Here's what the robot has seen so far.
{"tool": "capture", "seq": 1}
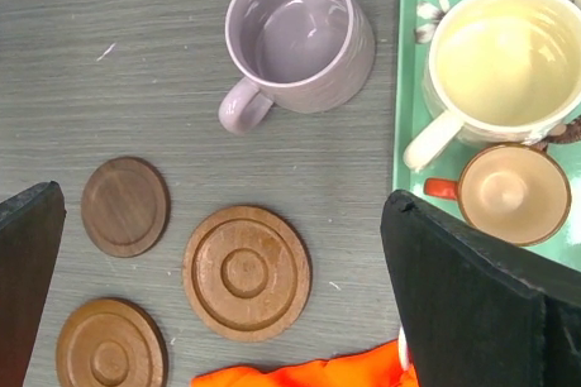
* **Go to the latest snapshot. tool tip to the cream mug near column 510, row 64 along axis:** 20.9cm.
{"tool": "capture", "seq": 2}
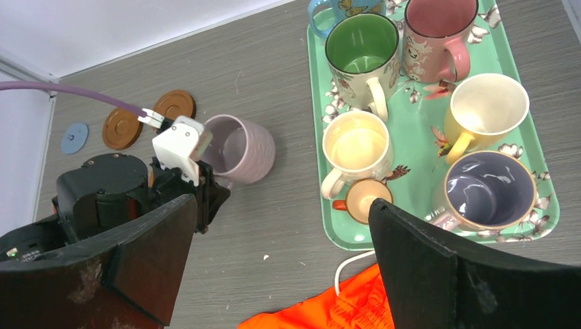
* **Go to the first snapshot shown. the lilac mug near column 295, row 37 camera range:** 45.6cm.
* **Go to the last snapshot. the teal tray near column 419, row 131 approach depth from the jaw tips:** 26.1cm.
